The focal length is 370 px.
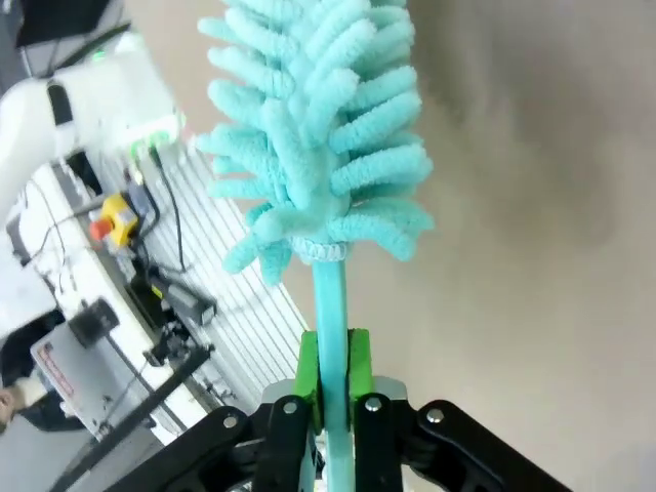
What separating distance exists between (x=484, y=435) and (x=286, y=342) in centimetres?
56.6

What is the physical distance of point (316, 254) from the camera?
0.103m

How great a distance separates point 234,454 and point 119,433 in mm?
464

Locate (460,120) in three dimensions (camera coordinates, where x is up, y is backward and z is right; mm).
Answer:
(80, -203, 79)

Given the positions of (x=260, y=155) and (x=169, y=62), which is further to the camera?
(x=169, y=62)

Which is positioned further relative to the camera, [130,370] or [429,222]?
[130,370]

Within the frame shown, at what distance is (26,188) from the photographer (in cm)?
70.1

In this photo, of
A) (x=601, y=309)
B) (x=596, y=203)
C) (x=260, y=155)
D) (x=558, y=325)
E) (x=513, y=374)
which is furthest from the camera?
(x=513, y=374)

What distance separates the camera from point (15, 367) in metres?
1.169

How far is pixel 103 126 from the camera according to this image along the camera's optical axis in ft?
1.292

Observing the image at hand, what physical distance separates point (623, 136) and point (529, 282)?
0.116 metres

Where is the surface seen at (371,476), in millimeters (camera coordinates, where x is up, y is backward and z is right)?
(-51, -74, 10)

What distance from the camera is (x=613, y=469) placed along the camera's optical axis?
0.251 meters

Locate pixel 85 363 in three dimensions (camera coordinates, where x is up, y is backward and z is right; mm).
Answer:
(-299, -829, -661)

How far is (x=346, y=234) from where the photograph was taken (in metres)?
0.099

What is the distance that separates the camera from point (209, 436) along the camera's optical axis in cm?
8.6

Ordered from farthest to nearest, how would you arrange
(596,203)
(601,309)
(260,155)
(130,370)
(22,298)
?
1. (130,370)
2. (22,298)
3. (601,309)
4. (596,203)
5. (260,155)

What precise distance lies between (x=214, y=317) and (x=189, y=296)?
0.065m

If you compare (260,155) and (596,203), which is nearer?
(260,155)

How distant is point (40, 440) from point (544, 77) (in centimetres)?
249.1

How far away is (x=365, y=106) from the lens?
3.71 inches

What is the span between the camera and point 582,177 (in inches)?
7.07

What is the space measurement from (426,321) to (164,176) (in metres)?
0.467
